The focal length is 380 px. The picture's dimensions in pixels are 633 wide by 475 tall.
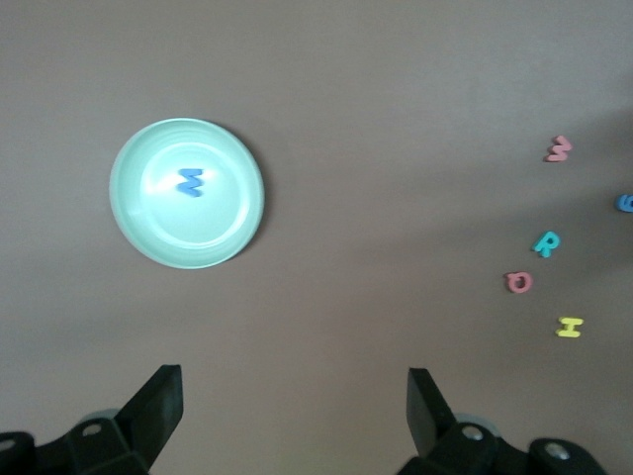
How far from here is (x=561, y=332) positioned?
583mm

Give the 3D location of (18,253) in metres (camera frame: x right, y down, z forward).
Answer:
(-0.429, 0.017, 0.541)

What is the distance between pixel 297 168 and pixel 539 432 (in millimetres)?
572

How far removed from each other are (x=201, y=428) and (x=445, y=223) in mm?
491

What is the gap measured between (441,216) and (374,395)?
0.294 m

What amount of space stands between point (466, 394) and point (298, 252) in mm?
349

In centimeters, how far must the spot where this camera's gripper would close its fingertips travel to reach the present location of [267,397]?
46.9

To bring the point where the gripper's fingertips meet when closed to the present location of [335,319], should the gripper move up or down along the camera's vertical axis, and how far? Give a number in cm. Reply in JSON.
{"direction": "down", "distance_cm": 5.3}

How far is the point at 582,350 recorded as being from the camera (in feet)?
1.948

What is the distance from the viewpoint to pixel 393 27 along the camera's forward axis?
49.7 cm

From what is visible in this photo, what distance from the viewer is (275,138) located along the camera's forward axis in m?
0.518

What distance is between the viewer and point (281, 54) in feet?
1.637

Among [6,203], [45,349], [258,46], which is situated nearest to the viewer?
[258,46]

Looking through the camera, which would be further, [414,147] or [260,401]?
[260,401]

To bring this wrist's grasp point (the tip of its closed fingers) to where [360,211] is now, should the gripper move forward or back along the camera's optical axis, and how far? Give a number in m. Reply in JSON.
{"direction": "forward", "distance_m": 0.377}

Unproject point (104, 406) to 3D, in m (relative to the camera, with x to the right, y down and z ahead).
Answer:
(-0.334, 0.256, 0.590)

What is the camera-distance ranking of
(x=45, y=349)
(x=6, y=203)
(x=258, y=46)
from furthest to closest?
(x=45, y=349) > (x=6, y=203) > (x=258, y=46)

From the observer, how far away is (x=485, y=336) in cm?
58.4

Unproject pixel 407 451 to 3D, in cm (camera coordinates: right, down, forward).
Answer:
(14.3, 34.0, 61.7)

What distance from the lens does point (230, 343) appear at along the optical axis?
0.574m

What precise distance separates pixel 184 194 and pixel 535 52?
1.672ft

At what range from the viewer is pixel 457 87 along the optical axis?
513 mm

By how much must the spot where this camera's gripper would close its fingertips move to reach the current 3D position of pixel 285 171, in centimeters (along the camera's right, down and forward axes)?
(-3.7, -15.8, 36.3)

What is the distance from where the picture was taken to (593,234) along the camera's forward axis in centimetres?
55.9

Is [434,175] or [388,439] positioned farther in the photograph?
[388,439]

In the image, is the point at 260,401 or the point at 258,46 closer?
the point at 258,46

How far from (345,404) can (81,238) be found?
1.515 feet
